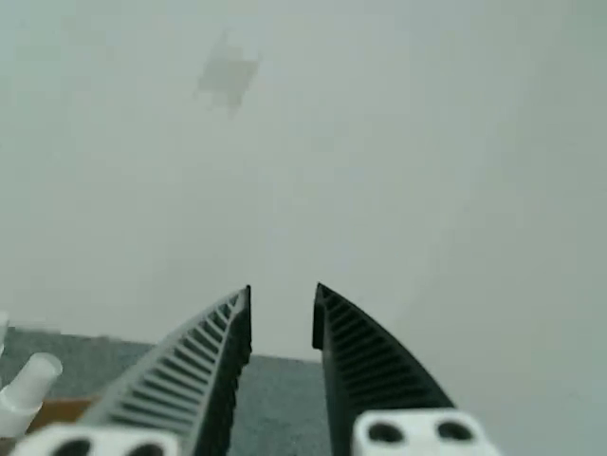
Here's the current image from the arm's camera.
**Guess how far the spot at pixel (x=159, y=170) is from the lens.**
Approximately 47.8 centimetres.

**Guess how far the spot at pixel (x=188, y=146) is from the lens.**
Approximately 47.6 centimetres.

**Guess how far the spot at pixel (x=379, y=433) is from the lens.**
Approximately 7.3 centimetres.

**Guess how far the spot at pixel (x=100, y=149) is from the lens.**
Approximately 45.2 centimetres.

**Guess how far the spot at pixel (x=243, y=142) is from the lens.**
Approximately 49.0 centimetres.

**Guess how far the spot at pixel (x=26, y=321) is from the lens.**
Approximately 47.3 centimetres.

